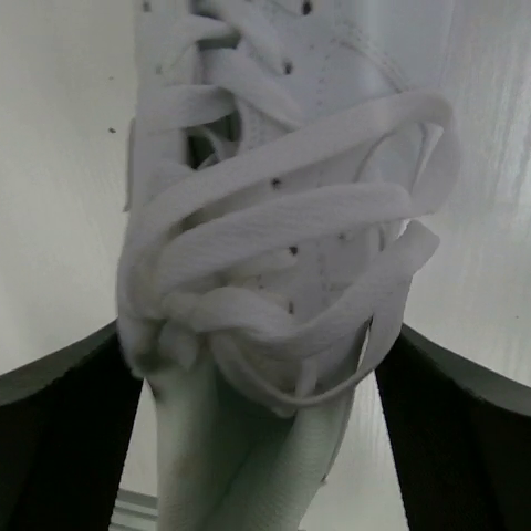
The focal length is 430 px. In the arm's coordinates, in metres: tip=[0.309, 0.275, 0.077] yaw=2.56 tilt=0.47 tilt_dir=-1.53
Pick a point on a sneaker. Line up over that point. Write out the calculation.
Sneaker: at (290, 154)
Going straight down, the gripper lands at: (260, 317)
Gap right in the image: about 0.015 m
Gap up in the image: about 0.063 m
Image right, in the arm's axes = (cos(yaw), sin(yaw)) = (cos(2.56), sin(2.56)) = (-0.836, 0.549)
Image up, in the arm's axes = (-sin(yaw), cos(yaw)) = (-0.549, -0.836)
Move = gap right * image right + gap up * image up = 0.015 * (-0.836, 0.549) + 0.063 * (-0.549, -0.836) = (-0.047, -0.044) m
Target = tip + move = (0.309, 0.275) + (-0.047, -0.044) = (0.262, 0.231) m
Distance to move = sqrt((-0.047)^2 + (-0.044)^2) = 0.064 m
Lined up before the move (within 0.02 m)? 0.064 >= 0.02, so no
